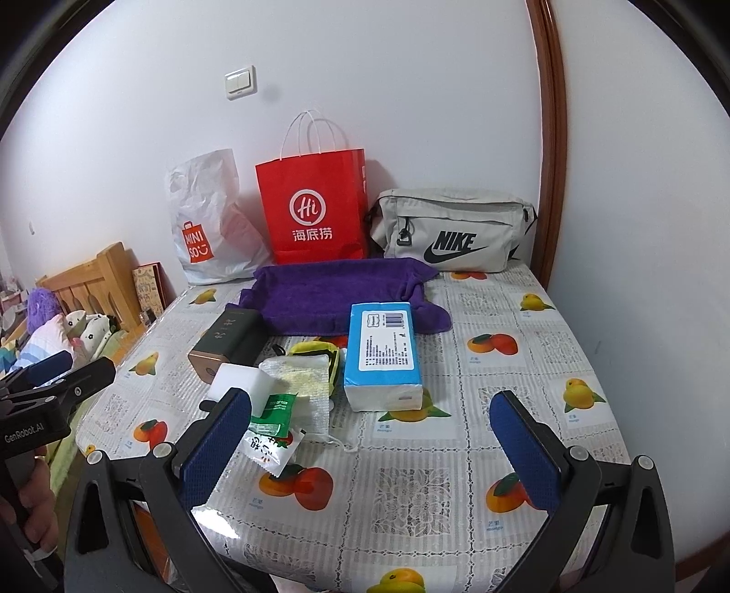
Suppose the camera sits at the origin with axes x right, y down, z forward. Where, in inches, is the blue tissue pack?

[0.5, 2.5, 12.7]

